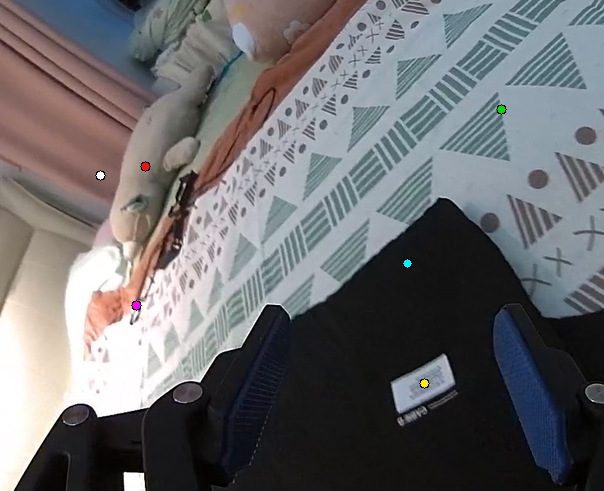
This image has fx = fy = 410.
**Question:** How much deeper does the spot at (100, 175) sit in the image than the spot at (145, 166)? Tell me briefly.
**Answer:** Estimated 16.5 inches.

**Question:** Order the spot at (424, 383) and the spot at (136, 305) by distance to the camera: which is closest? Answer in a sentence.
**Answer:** The spot at (424, 383) is nearer.

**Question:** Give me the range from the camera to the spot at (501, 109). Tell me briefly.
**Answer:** 10.9 inches, roughly.

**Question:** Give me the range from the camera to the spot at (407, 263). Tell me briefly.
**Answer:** 11.1 inches.

